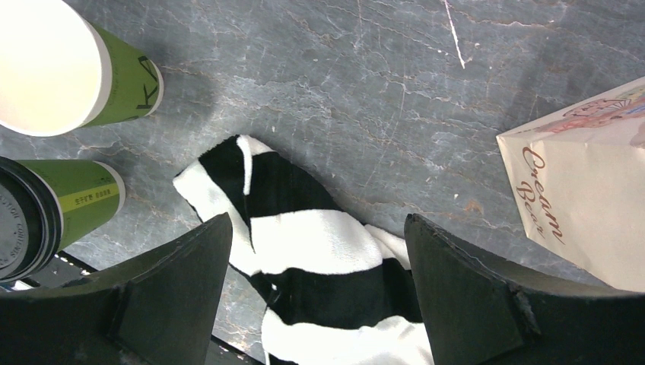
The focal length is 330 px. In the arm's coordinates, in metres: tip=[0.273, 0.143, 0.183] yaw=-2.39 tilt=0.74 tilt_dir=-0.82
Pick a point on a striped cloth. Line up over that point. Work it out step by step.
Striped cloth: pixel (323, 264)
Where the gripper would land: (318, 175)
Error right in the image ≈ 0.005 m
Error up in the image ≈ -0.073 m
Image right, in the arm's axes = (cos(yaw), sin(yaw)) = (cos(-2.39), sin(-2.39)) = (-0.731, -0.683)
Image up, in the arm's axes = (-sin(yaw), cos(yaw)) = (0.683, -0.731)
Move = error right × image right + error up × image up = 0.005 × (-0.731, -0.683) + (-0.073) × (0.683, -0.731) = (-0.054, 0.050) m
New position = tip + move = (0.273, 0.143) + (-0.054, 0.050) = (0.219, 0.193) m
Length of the move = √((-0.054)² + 0.050²) = 0.074 m
Lined up before the move (within 0.02 m)? 0.074 ≥ 0.02, so no
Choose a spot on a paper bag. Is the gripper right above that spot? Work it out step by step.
Paper bag: pixel (574, 152)
Where the gripper would land: (318, 175)
Error right in the image ≈ 0.171 m
Error up in the image ≈ 0.028 m
Image right, in the arm's axes = (cos(yaw), sin(yaw)) = (cos(-2.39), sin(-2.39)) = (-0.731, -0.683)
Image up, in the arm's axes = (-sin(yaw), cos(yaw)) = (0.683, -0.731)
Move = error right × image right + error up × image up = 0.171 × (-0.731, -0.683) + 0.028 × (0.683, -0.731) = (-0.106, -0.137) m
New position = tip + move = (0.273, 0.143) + (-0.106, -0.137) = (0.167, 0.006) m
Length of the move = √((-0.106)² + (-0.137)²) = 0.173 m
Lined up (within 0.02 m)? 0.173 ≥ 0.02, so no
